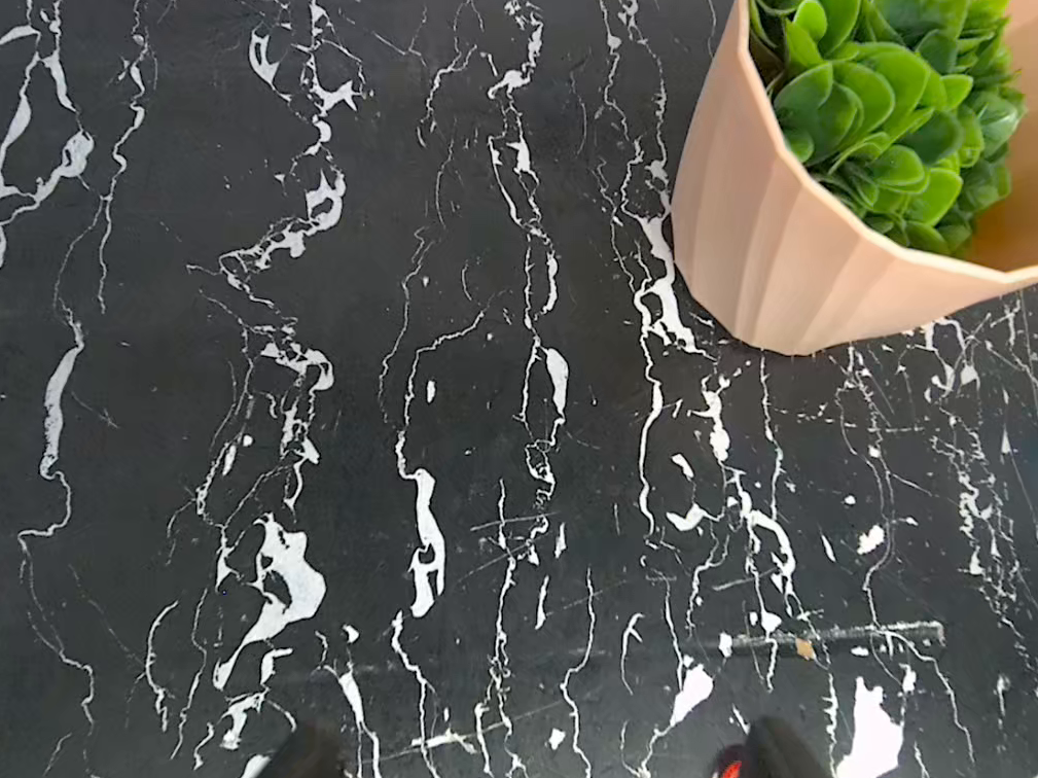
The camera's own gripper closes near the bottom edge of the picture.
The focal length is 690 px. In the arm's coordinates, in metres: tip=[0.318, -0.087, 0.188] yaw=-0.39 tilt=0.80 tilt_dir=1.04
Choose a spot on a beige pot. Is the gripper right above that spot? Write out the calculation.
Beige pot: at (785, 268)
Spot straight below the gripper: (480, 664)
Offset right in the picture ≈ 0.091 m
Offset up in the picture ≈ 0.116 m
Picture right, in the arm's axes = (cos(yaw), sin(yaw)) = (cos(-0.39), sin(-0.39)) = (0.925, -0.380)
Picture up, in the arm's axes = (-sin(yaw), cos(yaw)) = (0.380, 0.925)
Move = offset right × picture right + offset up × picture up = 0.091 × (0.925, -0.380) + 0.116 × (0.380, 0.925) = (0.128, 0.073) m
Goal = tip + move = (0.318, -0.087) + (0.128, 0.073) = (0.446, -0.014) m
Length of the move = √(0.128² + 0.073²) = 0.147 m
Lined up (within 0.02 m)? 0.147 ≥ 0.02, so no
